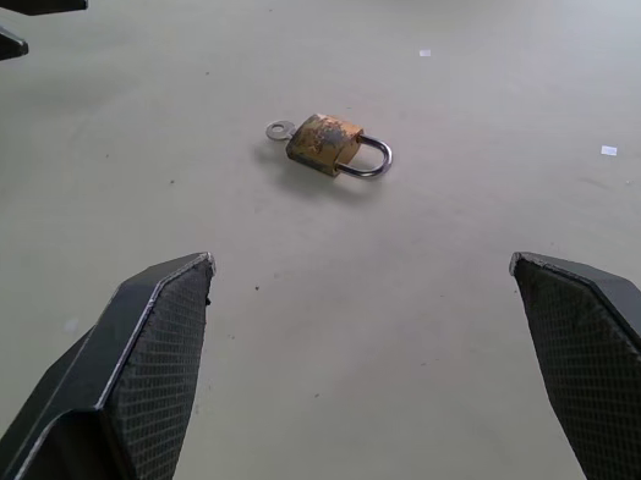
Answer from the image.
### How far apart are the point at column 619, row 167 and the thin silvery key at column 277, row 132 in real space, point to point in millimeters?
145

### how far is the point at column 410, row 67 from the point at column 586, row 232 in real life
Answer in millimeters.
114

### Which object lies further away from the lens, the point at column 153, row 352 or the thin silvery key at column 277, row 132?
thin silvery key at column 277, row 132

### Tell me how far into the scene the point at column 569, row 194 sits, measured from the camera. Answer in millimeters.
188

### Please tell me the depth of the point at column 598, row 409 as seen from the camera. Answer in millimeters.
71

